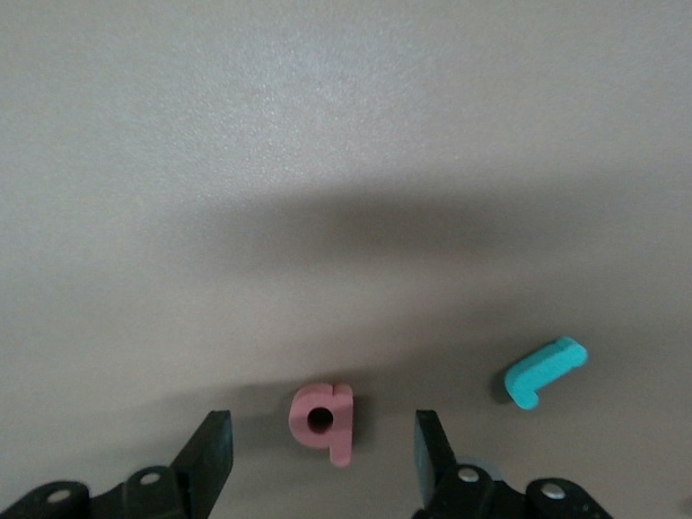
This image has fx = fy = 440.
The spot at column 403, row 256 has a depth from the camera of 6.5 inches.
The distance between the lens and the spot at column 97, row 89 is 6.1 inches.
The distance of the spot at column 306, row 105 from the spot at column 97, row 89 is about 2.9 inches.
Measured from the camera, the spot at column 215, row 184 is 6.3 inches away.
The camera is separated from the spot at column 190, row 287 by 6.6 inches.
